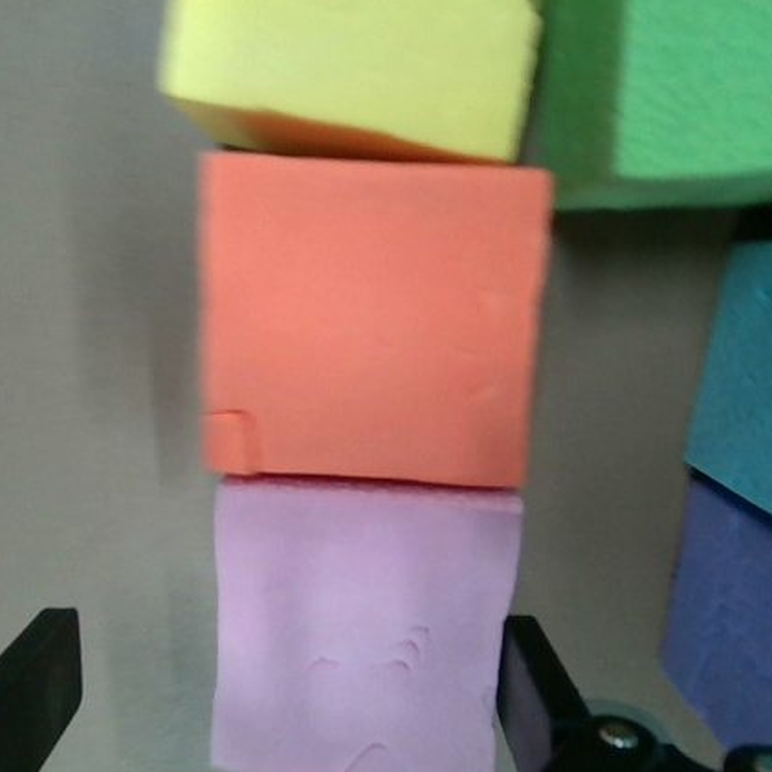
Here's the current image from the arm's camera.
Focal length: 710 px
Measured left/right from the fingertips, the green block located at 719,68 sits 8 cm right.
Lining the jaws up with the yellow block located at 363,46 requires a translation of 2 cm right and 12 cm up.
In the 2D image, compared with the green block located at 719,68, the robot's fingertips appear lower.
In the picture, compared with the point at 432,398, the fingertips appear lower.
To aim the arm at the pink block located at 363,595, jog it 2 cm right and 2 cm up.
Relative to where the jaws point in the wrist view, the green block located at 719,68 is 12 cm up.
